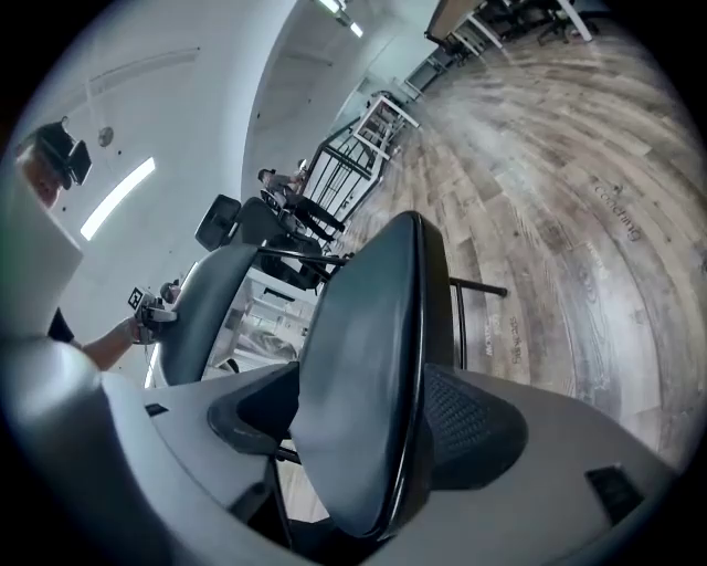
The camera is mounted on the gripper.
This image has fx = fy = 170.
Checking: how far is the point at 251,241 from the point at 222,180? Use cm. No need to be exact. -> about 319 cm
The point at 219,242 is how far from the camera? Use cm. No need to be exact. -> about 80 cm
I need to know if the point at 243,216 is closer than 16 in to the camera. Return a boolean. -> false
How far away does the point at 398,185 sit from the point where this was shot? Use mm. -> about 1480 mm
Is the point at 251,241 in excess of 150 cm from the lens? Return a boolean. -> false
